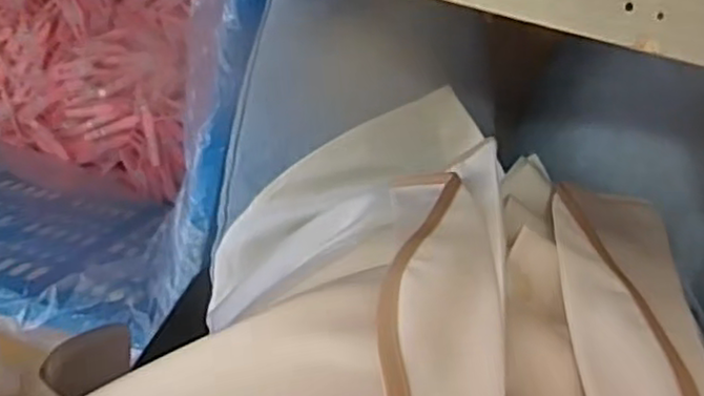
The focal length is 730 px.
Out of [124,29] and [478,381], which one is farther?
[124,29]

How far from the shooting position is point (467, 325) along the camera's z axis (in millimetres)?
278

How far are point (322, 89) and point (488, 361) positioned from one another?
0.279 metres

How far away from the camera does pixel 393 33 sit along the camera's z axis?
1.635 feet

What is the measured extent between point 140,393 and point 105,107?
747mm

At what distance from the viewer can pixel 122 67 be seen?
95.5cm

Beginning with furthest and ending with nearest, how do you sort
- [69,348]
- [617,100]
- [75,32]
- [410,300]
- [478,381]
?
[75,32] → [617,100] → [69,348] → [410,300] → [478,381]

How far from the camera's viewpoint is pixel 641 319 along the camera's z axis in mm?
304

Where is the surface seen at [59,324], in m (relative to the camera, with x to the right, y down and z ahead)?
(-0.277, 0.117, 0.728)

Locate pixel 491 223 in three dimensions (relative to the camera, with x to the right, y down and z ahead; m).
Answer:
(0.067, 0.011, 0.350)

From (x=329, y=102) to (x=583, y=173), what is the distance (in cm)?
18.2

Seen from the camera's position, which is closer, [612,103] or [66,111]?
[612,103]

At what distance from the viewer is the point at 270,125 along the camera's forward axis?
515 mm

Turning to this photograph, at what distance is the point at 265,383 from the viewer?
0.274 meters

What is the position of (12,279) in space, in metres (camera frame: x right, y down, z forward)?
(-0.332, 0.077, 0.748)

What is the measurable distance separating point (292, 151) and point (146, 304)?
11.89 inches

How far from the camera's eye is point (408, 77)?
19.86 inches

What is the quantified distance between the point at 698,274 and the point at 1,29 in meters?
0.859

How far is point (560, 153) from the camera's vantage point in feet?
1.680

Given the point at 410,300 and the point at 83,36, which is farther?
the point at 83,36

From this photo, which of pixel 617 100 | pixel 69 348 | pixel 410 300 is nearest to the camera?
pixel 410 300

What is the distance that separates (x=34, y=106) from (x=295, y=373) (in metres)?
0.810

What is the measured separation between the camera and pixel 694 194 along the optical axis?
475 millimetres
